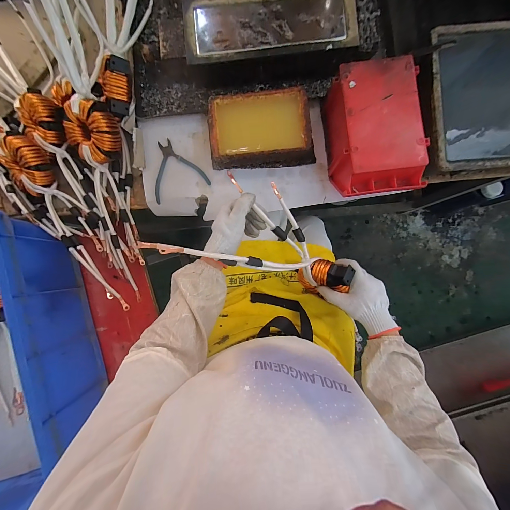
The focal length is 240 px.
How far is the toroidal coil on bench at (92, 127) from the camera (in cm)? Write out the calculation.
Edge pixels: (95, 99), (95, 163)
True span ~ 13.2 cm
Span in pixels = 163 - 99 = 64 px
Distance = focal length * true span / span in pixels = 240 * 13.2 / 64 = 49.5 cm
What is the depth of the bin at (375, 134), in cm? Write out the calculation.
Edge pixels: (378, 59), (378, 193)
True span ~ 27.1 cm
Span in pixels = 193 - 59 = 134 px
Distance = focal length * true span / span in pixels = 240 * 27.1 / 134 = 48.5 cm
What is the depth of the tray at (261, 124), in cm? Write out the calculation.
Edge pixels: (208, 128), (311, 128)
True span ~ 22.1 cm
Span in pixels = 311 - 208 = 103 px
Distance = focal length * true span / span in pixels = 240 * 22.1 / 103 = 51.5 cm
